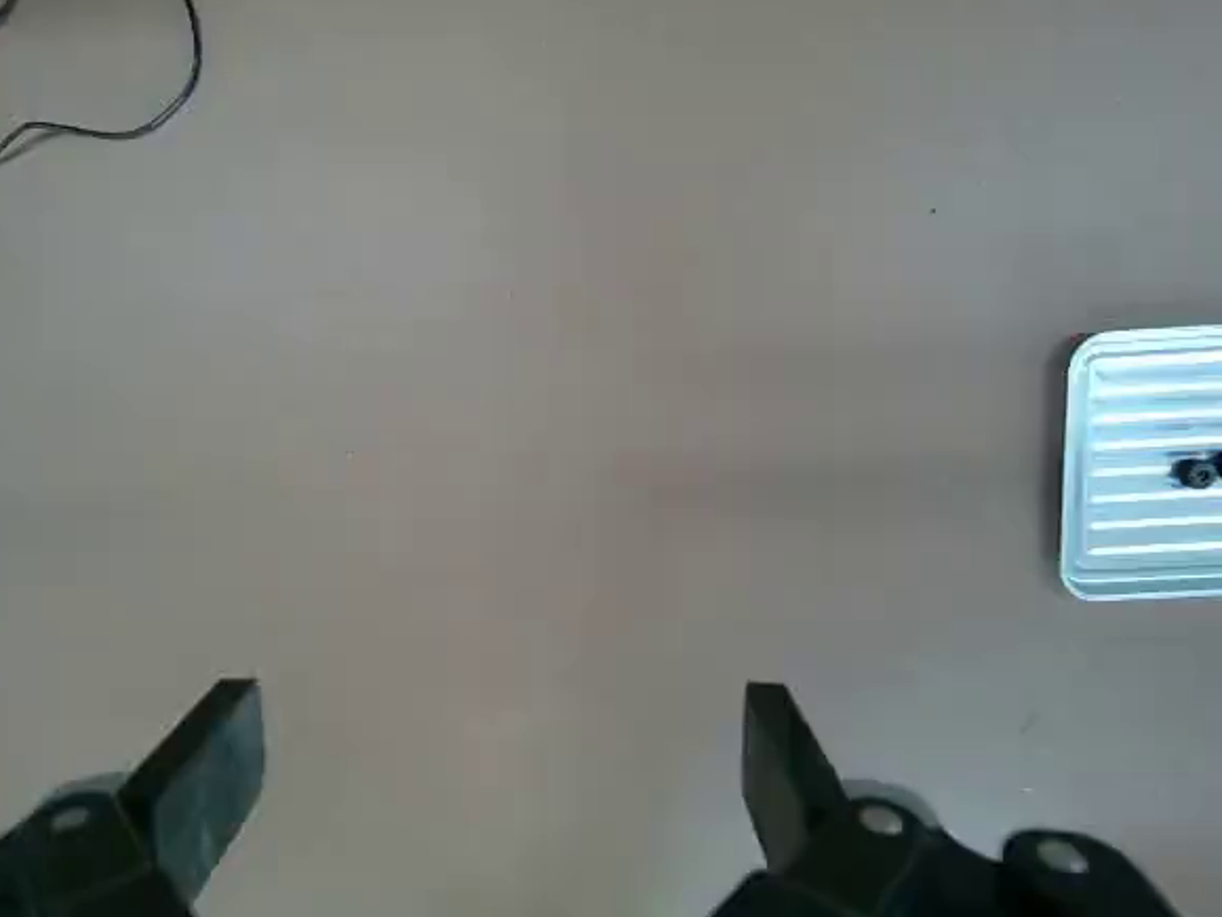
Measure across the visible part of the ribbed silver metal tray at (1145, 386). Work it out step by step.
Physical size ≈ 19.6 cm
Edge pixels: (1140, 332), (1140, 597)
Size in pixels = 597 - 332 = 265 px
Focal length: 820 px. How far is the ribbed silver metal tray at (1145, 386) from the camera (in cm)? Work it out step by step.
Depth = focal length · physical size / size in pixels = 820 · 19.6 / 265 = 60.6 cm
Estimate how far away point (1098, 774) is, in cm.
63.3
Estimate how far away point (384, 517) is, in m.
0.616
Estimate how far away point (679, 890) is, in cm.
66.0
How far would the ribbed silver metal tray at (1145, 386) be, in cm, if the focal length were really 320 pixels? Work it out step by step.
Depth = focal length · physical size / size in pixels = 320 · 19.6 / 265 = 23.7 cm
